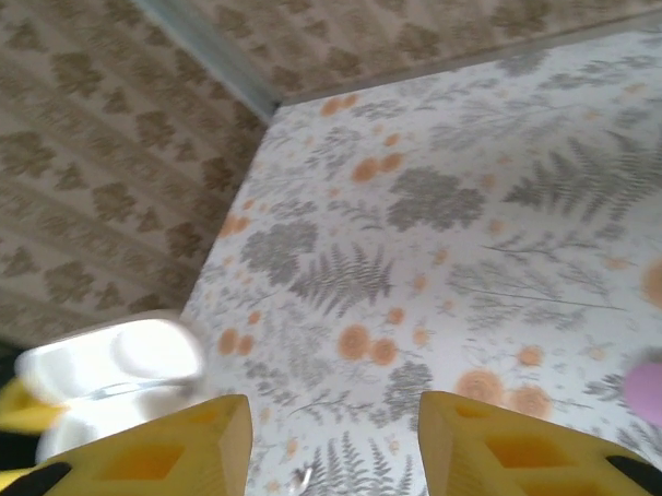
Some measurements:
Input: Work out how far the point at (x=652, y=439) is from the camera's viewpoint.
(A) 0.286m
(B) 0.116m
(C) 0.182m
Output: (A)
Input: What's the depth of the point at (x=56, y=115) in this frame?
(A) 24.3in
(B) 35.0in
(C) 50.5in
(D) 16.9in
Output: (A)
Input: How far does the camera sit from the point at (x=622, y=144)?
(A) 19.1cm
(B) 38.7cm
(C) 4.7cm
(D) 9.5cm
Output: (B)
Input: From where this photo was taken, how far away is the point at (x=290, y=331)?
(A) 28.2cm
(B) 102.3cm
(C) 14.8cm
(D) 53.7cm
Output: (D)
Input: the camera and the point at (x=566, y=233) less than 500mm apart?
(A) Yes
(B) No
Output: (A)
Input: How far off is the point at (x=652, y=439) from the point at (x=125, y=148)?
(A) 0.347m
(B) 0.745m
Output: (B)
